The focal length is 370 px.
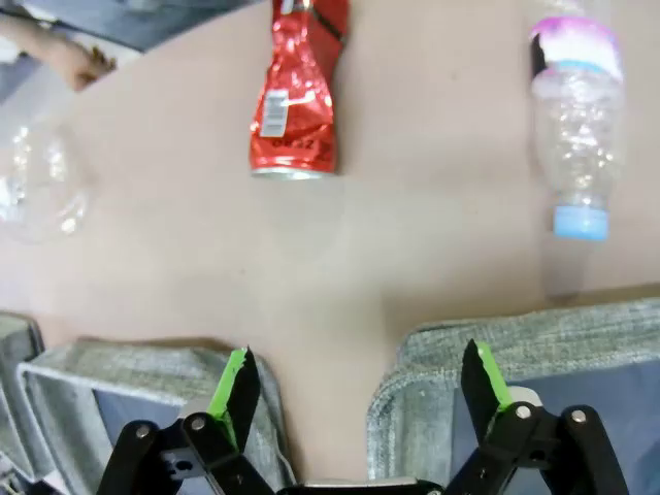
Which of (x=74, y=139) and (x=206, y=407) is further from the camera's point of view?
(x=74, y=139)

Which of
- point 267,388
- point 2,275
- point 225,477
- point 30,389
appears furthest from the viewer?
point 2,275

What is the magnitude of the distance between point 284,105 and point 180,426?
16.8 centimetres

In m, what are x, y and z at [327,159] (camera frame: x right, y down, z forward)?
(0.000, -0.055, 0.207)

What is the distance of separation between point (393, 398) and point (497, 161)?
0.481 ft

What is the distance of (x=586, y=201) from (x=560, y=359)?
8.2 cm

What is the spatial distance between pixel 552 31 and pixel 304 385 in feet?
0.90

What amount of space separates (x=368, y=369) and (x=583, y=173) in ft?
0.59

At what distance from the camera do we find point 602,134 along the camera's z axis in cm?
14.9

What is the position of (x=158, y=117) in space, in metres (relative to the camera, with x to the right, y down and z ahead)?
(-0.143, -0.119, 0.283)

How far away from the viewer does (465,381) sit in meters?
0.13

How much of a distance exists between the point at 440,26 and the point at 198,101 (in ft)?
0.61

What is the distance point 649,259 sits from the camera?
0.18m

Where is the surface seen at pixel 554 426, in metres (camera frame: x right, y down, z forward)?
(0.064, 0.048, 0.086)

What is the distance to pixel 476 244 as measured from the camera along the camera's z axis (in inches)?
8.45

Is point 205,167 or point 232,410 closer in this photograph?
point 232,410

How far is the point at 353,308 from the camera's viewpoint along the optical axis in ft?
0.80

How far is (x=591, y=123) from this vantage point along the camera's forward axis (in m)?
0.15

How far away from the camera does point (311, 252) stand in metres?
0.25

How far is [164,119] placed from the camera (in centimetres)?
28.1

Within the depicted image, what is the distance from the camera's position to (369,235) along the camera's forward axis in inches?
9.28

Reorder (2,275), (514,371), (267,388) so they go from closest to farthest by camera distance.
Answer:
(514,371), (267,388), (2,275)

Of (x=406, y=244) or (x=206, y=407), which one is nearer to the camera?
(x=206, y=407)
